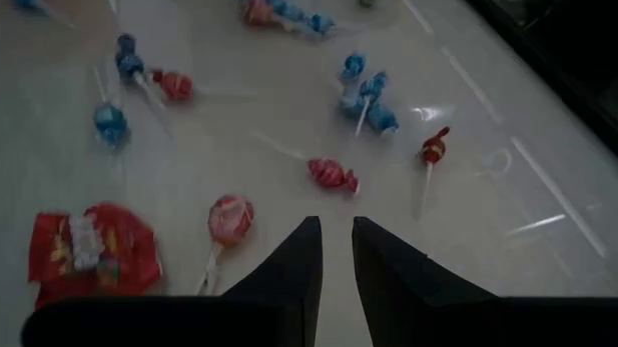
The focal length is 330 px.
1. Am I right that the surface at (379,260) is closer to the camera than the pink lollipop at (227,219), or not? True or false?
True
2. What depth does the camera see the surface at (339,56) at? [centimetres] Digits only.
34.3
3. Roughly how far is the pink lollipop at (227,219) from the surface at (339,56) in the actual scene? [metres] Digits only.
0.227
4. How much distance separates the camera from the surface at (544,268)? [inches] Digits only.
9.6
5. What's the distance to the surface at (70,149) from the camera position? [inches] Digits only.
8.8
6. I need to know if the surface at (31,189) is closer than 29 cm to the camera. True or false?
True
